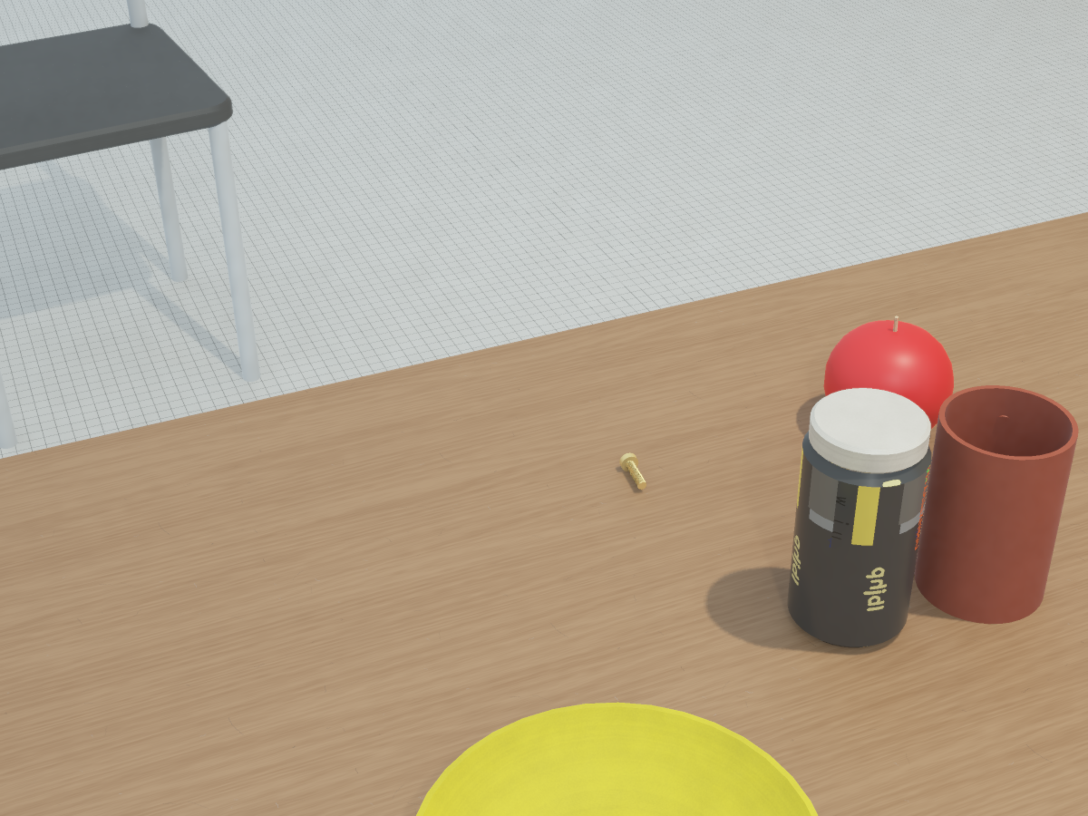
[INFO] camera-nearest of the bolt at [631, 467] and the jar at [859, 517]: the jar
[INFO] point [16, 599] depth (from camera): 886 mm
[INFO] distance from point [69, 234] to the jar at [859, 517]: 2362 mm
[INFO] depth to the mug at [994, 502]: 815 mm
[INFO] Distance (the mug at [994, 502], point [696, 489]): 209 mm
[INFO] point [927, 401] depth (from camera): 966 mm
